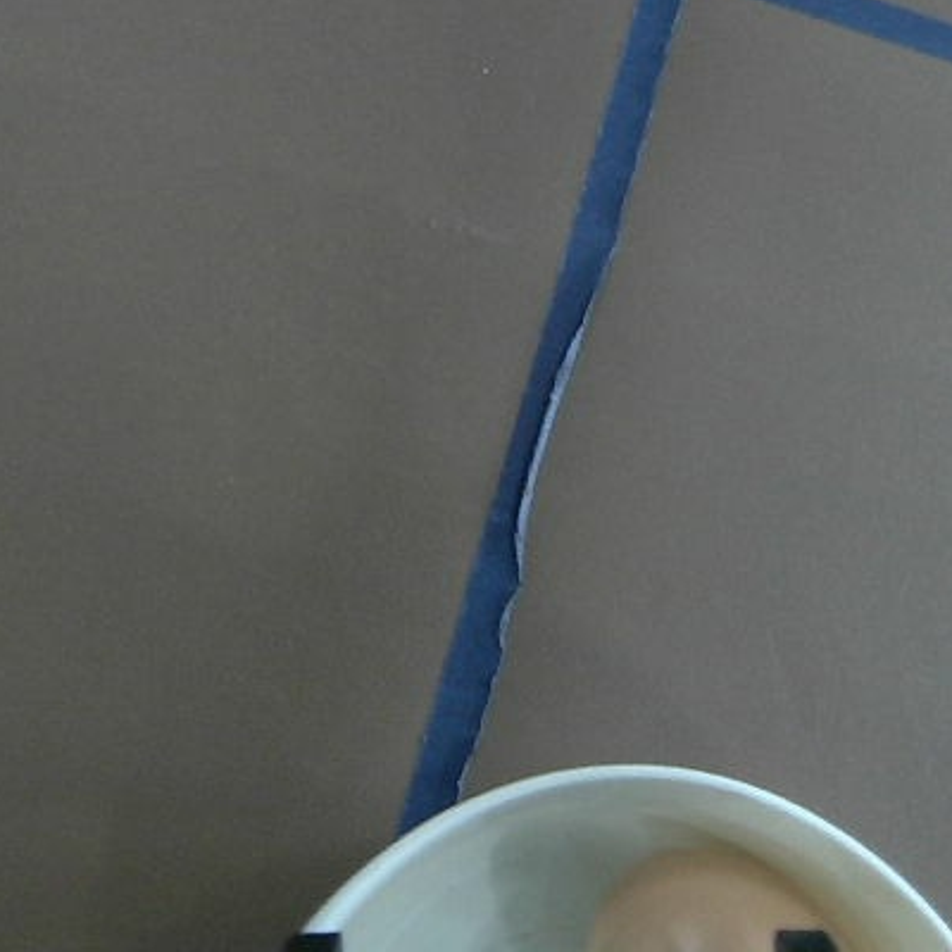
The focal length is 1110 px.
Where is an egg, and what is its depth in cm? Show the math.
Location: (696, 907)
Opposite edges: (610, 898), (805, 898)
Span in pixels = 805 - 610 = 195 px
True span ≈ 3.5 cm
Depth = focal length * true span / span in pixels = 1110 * 3.5 / 195 = 19.9 cm
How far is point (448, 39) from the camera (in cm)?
24.3
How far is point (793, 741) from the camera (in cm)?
21.7
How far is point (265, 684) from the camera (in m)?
0.208
